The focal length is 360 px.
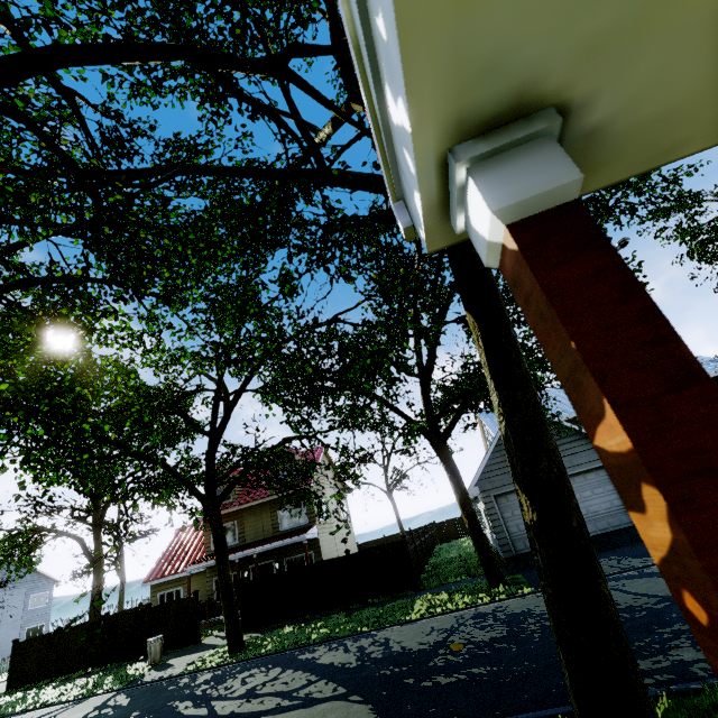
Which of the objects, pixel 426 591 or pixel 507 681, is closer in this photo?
pixel 507 681

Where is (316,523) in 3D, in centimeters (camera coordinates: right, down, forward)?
(-268, 1045, 2283)

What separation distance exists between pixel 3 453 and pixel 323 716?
27.8 ft

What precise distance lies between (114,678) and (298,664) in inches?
395

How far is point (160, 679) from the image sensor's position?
42.4 feet

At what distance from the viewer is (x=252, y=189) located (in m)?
12.4

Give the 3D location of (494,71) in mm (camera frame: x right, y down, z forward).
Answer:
(224, -476, 594)

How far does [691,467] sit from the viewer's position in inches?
17.5

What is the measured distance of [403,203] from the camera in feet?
3.47

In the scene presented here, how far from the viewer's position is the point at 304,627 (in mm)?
13914

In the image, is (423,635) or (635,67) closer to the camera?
(635,67)

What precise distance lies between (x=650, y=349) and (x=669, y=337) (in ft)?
0.10

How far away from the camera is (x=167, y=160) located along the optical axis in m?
10.5

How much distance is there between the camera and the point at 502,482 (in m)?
16.4

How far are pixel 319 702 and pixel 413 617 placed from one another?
5555 millimetres

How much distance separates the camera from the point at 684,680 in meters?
4.98

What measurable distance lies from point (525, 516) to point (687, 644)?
445 cm

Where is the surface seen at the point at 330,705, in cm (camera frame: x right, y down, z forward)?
(-57, 690, 716)

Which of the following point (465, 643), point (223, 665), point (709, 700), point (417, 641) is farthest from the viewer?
point (223, 665)

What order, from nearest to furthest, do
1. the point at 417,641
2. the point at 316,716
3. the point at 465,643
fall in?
the point at 316,716, the point at 465,643, the point at 417,641

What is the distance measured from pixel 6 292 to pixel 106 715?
1441 cm

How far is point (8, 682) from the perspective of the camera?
1895cm

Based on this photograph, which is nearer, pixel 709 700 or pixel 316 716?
pixel 709 700
